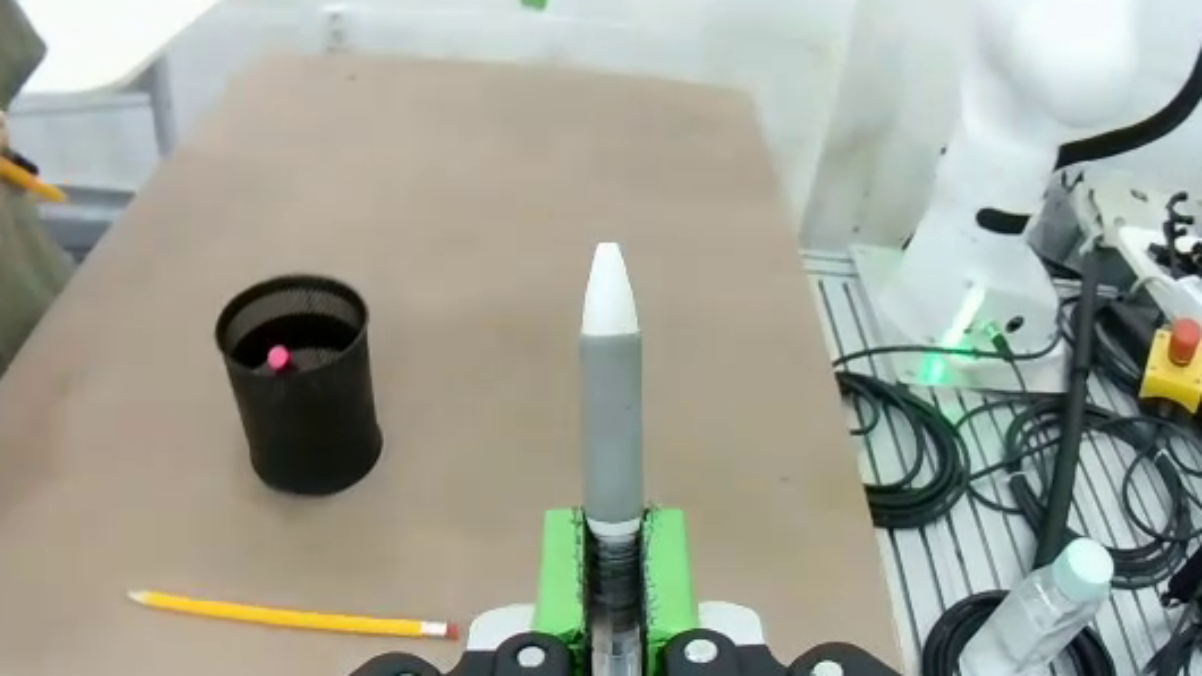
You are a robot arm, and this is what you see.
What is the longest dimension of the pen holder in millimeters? 121 mm
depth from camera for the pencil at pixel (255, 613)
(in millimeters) 383 mm
